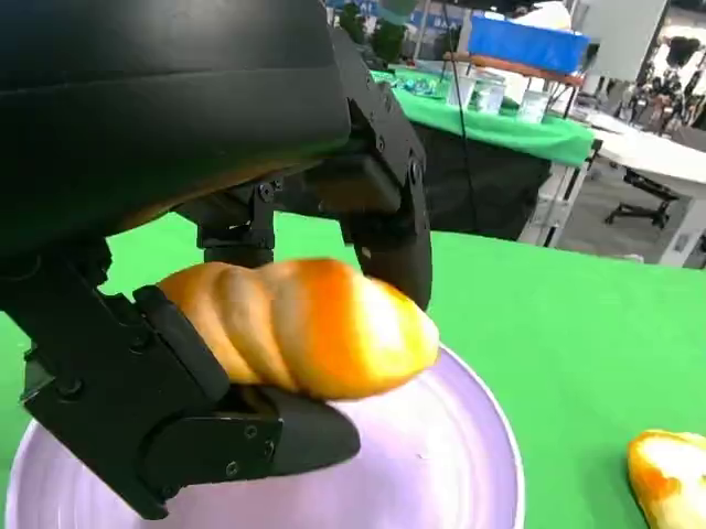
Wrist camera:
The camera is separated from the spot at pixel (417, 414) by 22.1 cm.
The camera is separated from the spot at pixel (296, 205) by 85.6 cm.
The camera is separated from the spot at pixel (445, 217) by 90.1 cm.
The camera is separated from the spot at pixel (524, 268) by 42.2 cm.
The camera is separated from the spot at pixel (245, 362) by 10.0 cm.
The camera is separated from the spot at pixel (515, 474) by 17.4 cm.
